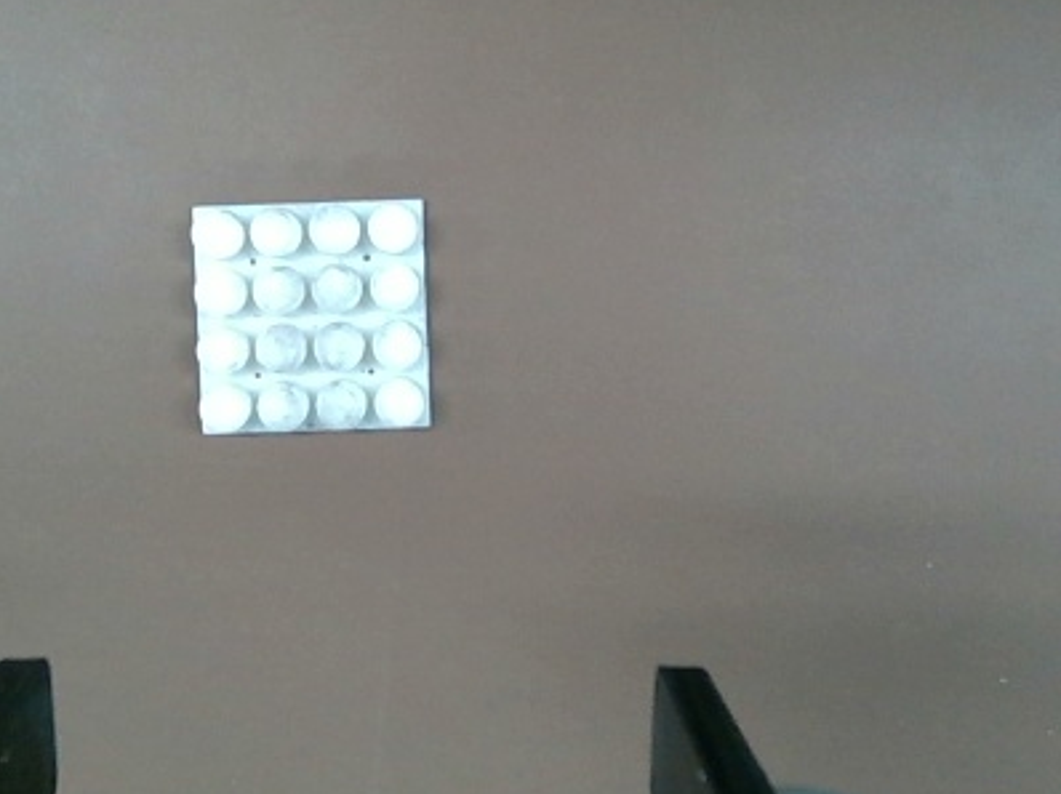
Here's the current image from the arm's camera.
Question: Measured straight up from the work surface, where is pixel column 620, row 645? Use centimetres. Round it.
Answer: 0 centimeters.

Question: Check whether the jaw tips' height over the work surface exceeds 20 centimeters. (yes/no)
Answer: Yes.

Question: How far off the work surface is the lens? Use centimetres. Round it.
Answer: 58 centimeters.

